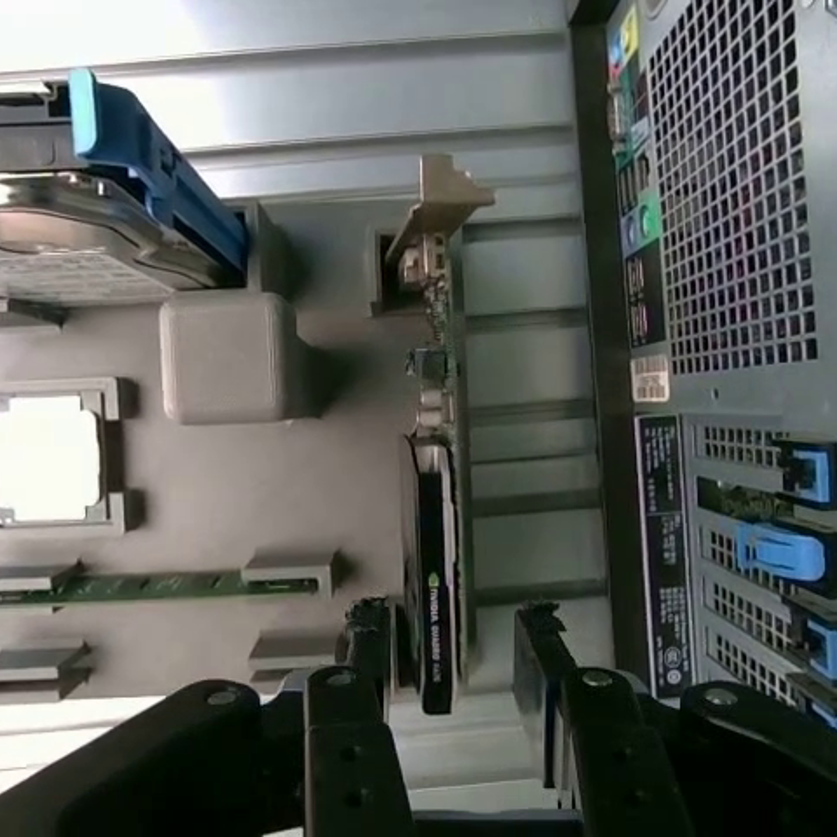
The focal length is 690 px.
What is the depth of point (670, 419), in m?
0.28
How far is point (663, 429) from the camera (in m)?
0.28
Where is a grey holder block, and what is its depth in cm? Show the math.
Pixel: (236, 365)
Opposite edges: (237, 292), (242, 422)
Apparent size = sqrt((242 - 237)^2 + (422 - 292)^2) = 130 px
True size ≈ 2.9 cm
Depth = focal length * true size / apparent size = 690 * 2.9 / 130 = 15.4 cm
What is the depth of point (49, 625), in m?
0.29
